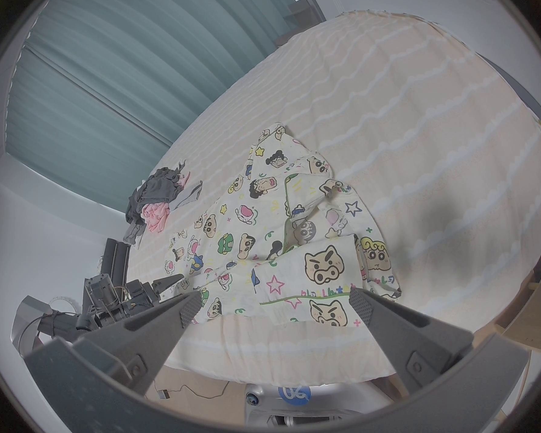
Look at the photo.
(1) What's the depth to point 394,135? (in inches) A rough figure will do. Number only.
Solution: 8
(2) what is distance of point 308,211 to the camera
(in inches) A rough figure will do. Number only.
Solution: 9
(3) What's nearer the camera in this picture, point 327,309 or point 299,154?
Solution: point 327,309
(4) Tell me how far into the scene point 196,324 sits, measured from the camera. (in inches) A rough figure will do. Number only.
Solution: 12
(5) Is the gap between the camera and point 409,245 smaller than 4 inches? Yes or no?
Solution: no
